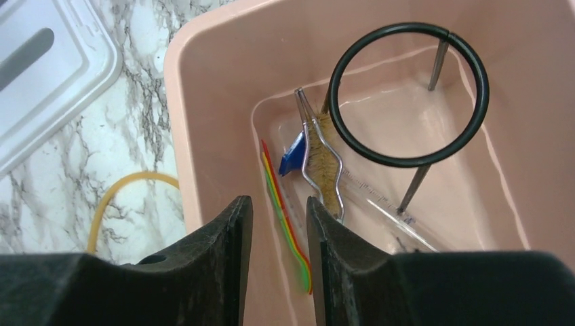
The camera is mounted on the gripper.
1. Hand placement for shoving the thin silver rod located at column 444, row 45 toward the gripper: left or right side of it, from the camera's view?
right
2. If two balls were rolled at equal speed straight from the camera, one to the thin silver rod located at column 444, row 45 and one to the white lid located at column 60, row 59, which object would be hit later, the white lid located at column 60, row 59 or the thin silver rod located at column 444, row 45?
the white lid
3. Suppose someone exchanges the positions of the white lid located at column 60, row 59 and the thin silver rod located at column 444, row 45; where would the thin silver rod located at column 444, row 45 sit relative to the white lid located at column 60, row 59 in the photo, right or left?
left
